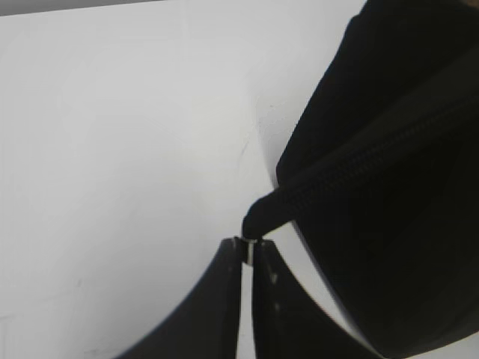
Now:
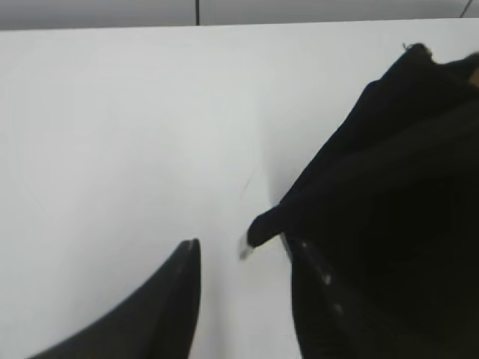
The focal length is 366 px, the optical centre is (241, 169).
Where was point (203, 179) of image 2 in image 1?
[199, 144]
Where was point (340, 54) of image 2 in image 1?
[336, 11]
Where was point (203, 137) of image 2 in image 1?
[197, 102]
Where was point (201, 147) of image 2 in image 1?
[196, 113]
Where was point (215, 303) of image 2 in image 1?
hidden
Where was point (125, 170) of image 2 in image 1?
[118, 139]
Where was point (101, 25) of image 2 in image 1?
out of view
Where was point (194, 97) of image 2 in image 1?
[186, 63]
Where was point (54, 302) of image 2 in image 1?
[52, 272]
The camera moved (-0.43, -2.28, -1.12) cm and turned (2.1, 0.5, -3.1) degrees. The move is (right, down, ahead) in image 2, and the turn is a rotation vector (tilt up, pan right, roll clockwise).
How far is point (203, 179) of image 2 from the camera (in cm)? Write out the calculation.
Same point in image 1: (199, 144)
Lens distortion: small
With the camera's turn undone = (199, 144) rotated by (-2.1, -0.5, 3.1) degrees = (197, 155)
Parallax in y = 155 − 179 = -24 px
Pixels from centre = 155 − 169 = -14 px
Depth = (focal length × move down − pixels from centre × move ahead) / parallax = (366 × (-2.28) − (-14) × (-1.12)) / (-24) = (-834.48 − 15.68) / (-24) = -850.16 / (-24) = 35.4 cm
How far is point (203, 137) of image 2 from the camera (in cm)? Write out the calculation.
Same point in image 1: (197, 102)
Lens distortion: small
With the camera's turn undone = (197, 102) rotated by (-2.1, -0.5, 3.1) degrees = (197, 113)
Parallax in y = 113 − 137 = -24 px
Pixels from centre = 113 − 169 = -56 px
Depth = (focal length × move down − pixels from centre × move ahead) / parallax = (366 × (-2.28) − (-56) × (-1.12)) / (-24) = (-834.48 − 62.72) / (-24) = -897.2 / (-24) = 37.4 cm
